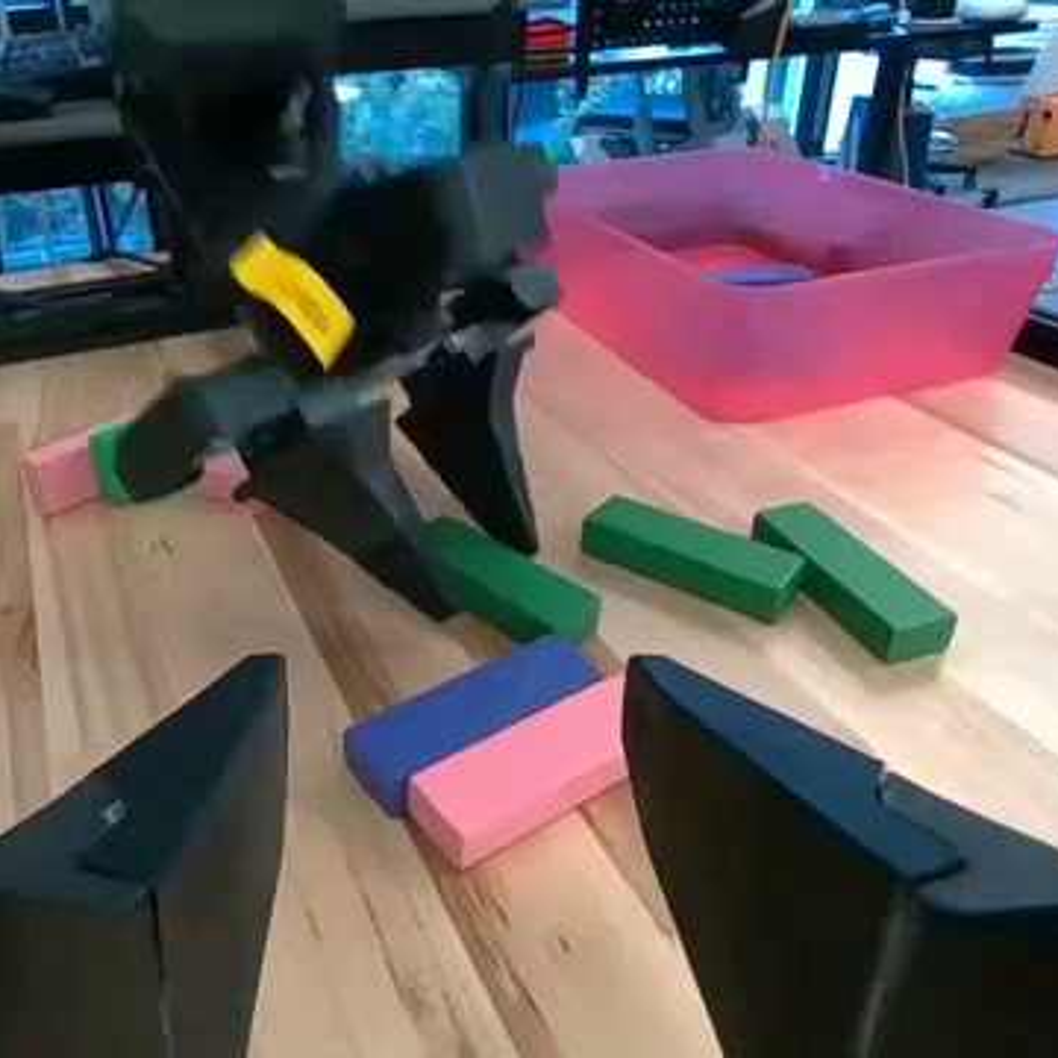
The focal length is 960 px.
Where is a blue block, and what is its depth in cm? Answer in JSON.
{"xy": [418, 733], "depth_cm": 26.1}
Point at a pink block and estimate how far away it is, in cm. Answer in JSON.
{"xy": [536, 768], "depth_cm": 24.9}
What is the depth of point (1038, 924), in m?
0.050
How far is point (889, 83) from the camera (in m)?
2.914
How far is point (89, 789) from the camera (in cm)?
7.2
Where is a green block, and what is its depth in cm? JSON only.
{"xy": [856, 586], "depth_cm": 30.8}
